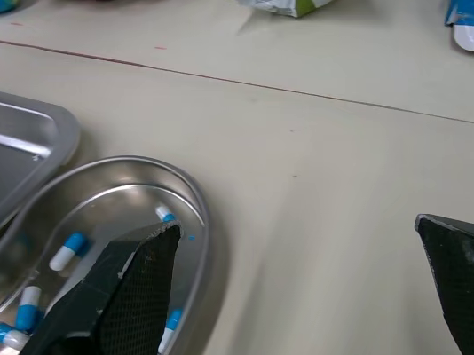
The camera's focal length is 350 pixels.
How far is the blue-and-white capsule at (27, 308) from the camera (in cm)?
17.1
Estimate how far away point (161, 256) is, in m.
0.086
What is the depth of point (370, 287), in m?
0.161
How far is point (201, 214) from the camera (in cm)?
17.4
